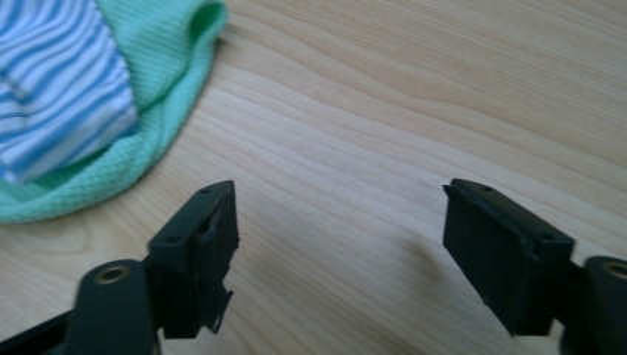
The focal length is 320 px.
Tell me the distance from the viewpoint to point (567, 185). Answer in cm. Round it. Answer in JSON.
=> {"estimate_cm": 12}
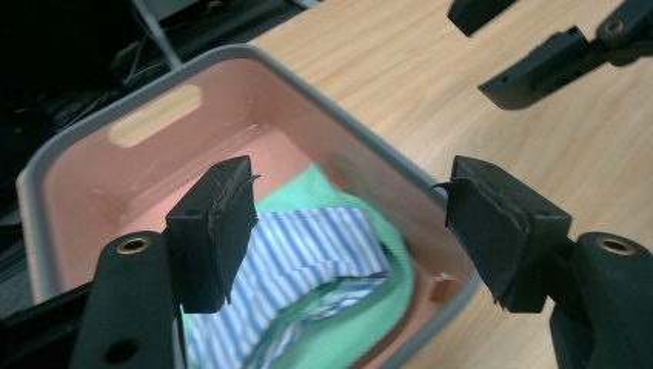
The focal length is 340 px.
Tell me the distance from the viewpoint to point (302, 228). Answer in cm. Round it. Answer in JSON.
=> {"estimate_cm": 24}
